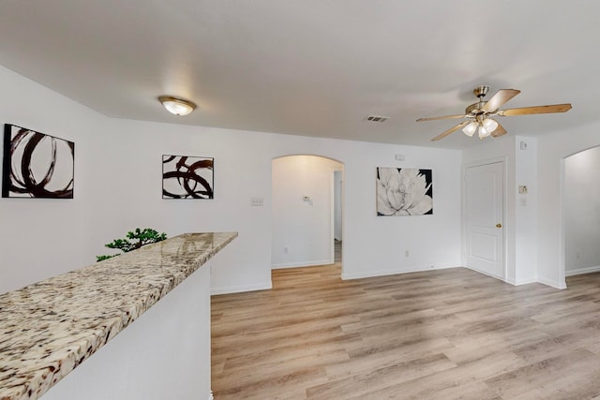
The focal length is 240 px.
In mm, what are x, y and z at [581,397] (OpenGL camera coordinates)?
(1923, -1350, -1609)

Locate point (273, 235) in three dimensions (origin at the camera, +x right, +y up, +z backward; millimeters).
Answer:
(-527, -703, -4652)

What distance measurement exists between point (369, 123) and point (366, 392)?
2728 mm

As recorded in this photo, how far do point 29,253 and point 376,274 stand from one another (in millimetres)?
4230

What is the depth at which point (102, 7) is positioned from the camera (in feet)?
4.13

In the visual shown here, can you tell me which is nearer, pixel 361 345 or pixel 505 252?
pixel 361 345

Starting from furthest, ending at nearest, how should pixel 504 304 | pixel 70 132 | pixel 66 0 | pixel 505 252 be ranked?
1. pixel 505 252
2. pixel 504 304
3. pixel 70 132
4. pixel 66 0

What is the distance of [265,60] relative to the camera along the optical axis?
1.71 meters

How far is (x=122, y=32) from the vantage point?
1.44 meters

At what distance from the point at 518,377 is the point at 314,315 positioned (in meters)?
1.75

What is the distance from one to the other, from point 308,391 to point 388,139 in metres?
3.42

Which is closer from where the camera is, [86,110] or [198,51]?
[198,51]

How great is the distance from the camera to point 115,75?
1930 mm

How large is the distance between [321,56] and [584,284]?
5.16 meters

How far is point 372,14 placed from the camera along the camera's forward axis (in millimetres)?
1298

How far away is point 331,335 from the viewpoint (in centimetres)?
231

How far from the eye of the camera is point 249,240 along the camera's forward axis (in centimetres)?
343

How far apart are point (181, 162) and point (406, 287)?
3673 mm

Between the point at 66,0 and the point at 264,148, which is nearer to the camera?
the point at 66,0

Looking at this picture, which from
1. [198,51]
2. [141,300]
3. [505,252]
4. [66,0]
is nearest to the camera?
[141,300]

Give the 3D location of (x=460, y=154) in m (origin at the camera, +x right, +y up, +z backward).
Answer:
(3.06, 0.87, -4.49)

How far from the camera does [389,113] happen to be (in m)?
2.68

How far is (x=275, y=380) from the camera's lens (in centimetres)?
176
